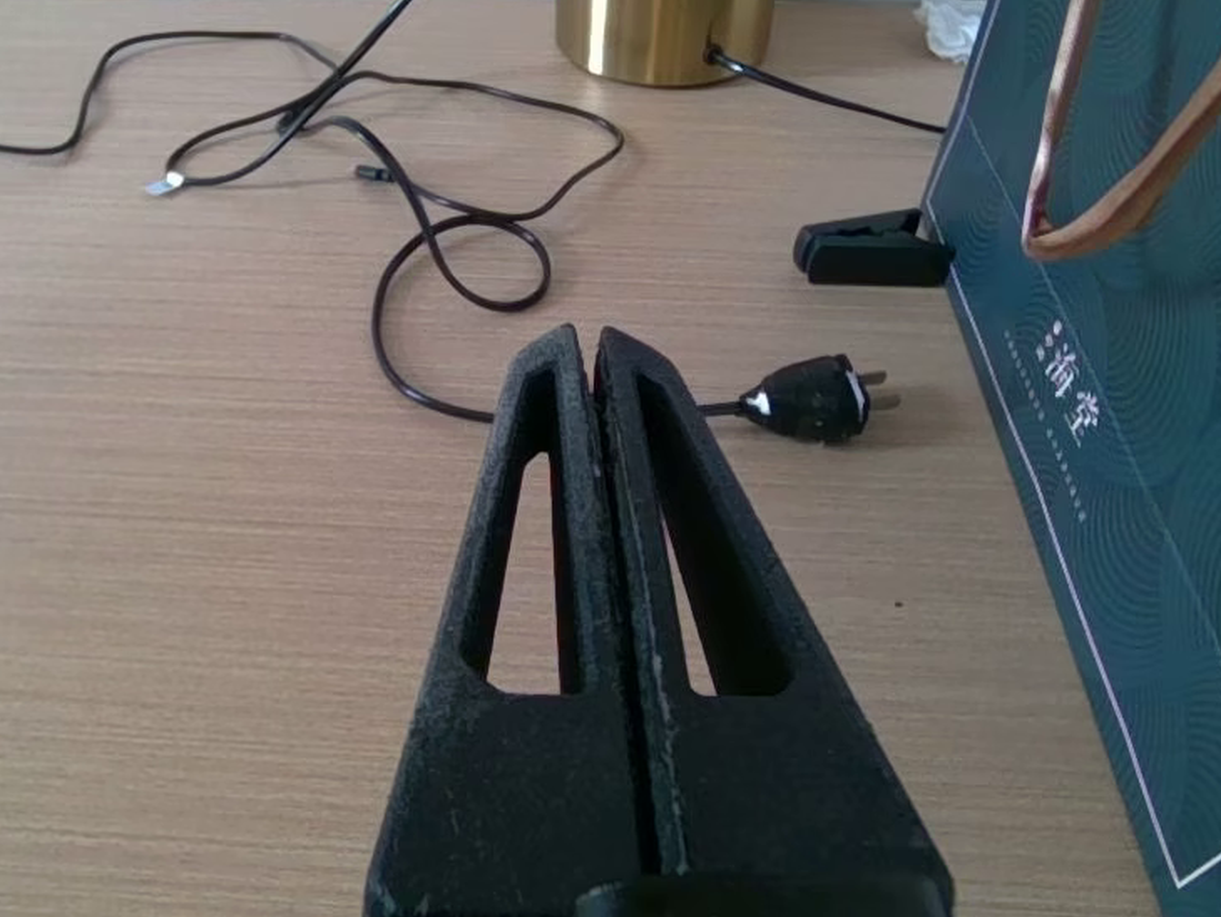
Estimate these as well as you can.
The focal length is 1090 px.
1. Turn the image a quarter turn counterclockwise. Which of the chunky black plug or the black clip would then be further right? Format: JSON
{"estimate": "the chunky black plug"}
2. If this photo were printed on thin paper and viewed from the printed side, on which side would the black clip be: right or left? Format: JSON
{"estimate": "right"}
